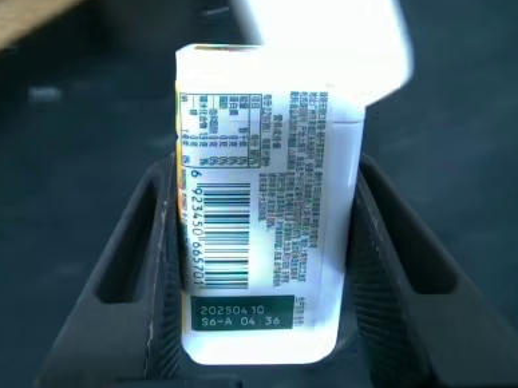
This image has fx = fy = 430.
The real-world width of the barcode at (224, 237) is close to 1.1 cm.
The z-distance from the camera to the barcode at (224, 237) is 10.0 cm.
